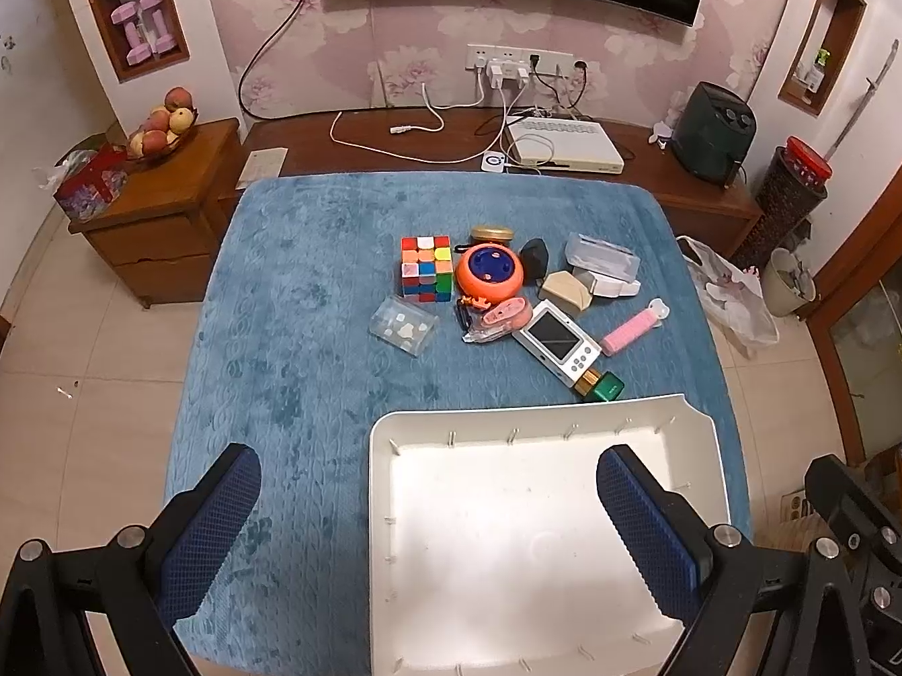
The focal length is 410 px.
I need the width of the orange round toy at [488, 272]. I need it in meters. 0.075 meters
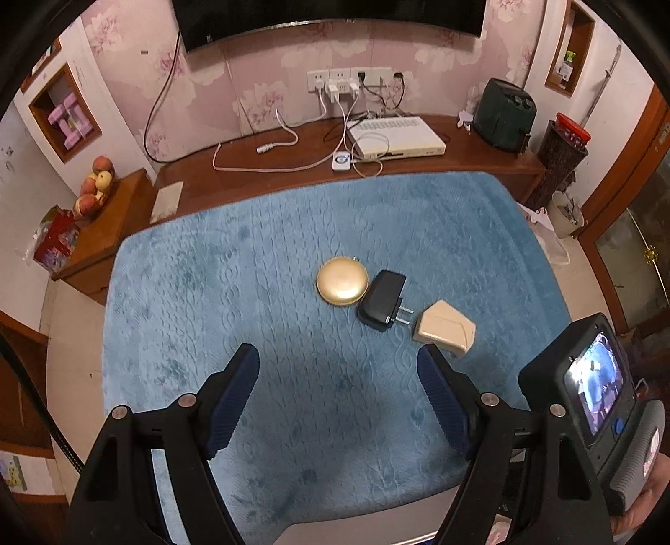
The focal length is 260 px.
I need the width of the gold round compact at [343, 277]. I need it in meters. 0.053 meters
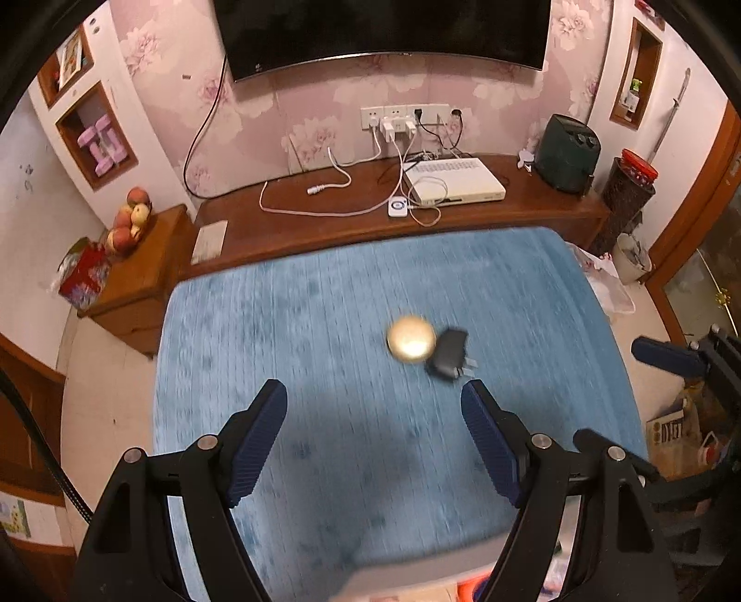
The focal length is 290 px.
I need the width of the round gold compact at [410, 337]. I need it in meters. 0.054 meters
